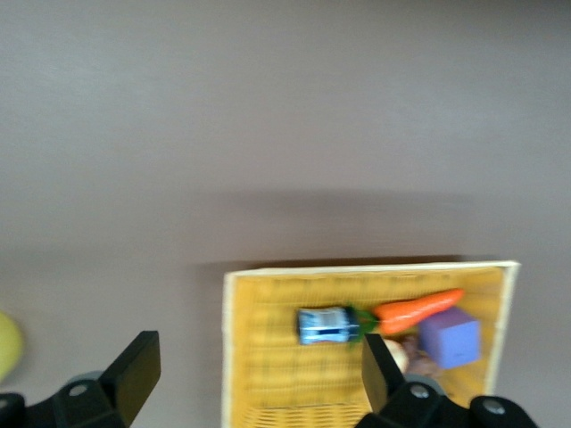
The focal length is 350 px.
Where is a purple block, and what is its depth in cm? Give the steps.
Pixel: (451, 332)
Edge pixels: (421, 346), (479, 329)
Apparent size = √((479 - 421)² + (346 - 329)²) = 60 px
Physical size ≈ 8.4 cm
Distance from the camera = focal length × physical size / apparent size = 350 × 8.4 / 60 = 49.0 cm
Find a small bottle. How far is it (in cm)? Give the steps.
Pixel: (330, 325)
Edge pixels: (297, 327), (358, 323)
Apparent size = √((358 - 297)² + (327 - 323)²) = 61 px
Physical size ≈ 8.1 cm
Distance from the camera = focal length × physical size / apparent size = 350 × 8.1 / 61 = 46.5 cm
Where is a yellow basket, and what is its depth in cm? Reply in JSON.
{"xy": [284, 383], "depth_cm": 51.3}
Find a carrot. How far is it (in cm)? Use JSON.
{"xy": [399, 316], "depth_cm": 48.5}
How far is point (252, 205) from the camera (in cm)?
45.1
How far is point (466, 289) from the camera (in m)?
0.518
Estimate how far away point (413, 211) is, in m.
0.491
